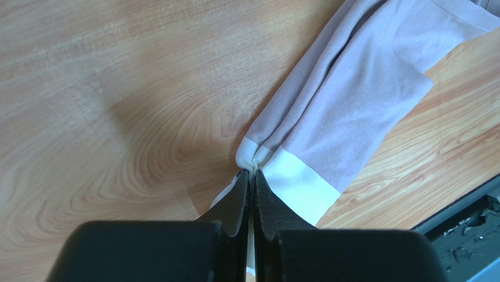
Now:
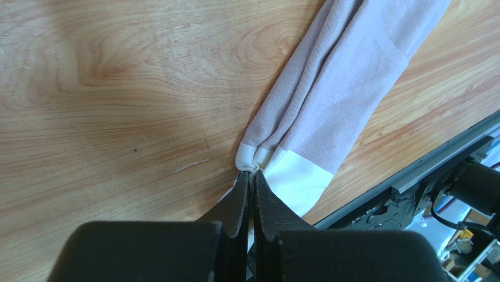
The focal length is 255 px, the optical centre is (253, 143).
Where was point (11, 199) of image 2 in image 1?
[186, 213]
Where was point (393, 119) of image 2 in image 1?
[470, 125]
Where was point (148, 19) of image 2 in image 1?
[260, 88]
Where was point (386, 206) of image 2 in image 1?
[483, 216]
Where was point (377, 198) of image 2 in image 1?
[472, 208]
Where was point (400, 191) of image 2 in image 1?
[499, 199]
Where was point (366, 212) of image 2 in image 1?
[459, 223]
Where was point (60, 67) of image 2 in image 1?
[214, 127]
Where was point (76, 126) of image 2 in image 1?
[220, 162]
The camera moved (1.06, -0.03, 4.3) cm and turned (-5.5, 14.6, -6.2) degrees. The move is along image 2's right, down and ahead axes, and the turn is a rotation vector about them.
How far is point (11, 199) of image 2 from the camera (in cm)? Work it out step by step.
Same point in image 1: (186, 213)
Lens distortion: small
Without the rotation = (186, 213) rotated by (5.5, -14.6, 6.2) degrees = (105, 181)
Disparity in x = 105 - 11 = 94 px
Pixels from centre = 105 - 253 = -148 px
Depth = (focal length * move right - pixels from centre * move ahead) / disparity = (255 * 1.06 - (-148) * 4.3) / 94 = (270.3 - (-636.4)) / 94 = 906.7 / 94 = 9.6 cm
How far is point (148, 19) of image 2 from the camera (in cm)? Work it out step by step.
Same point in image 1: (260, 88)
Lens distortion: small
Without the rotation = (260, 88) rotated by (5.5, -14.6, 6.2) degrees = (201, 58)
Disparity in x = 201 - 148 = 53 px
Pixels from centre = 201 - 253 = -52 px
Depth = (focal length * move right - pixels from centre * move ahead) / disparity = (255 * 1.06 - (-52) * 4.3) / 53 = (270.3 - (-223.6)) / 53 = 493.9 / 53 = 9.3 cm
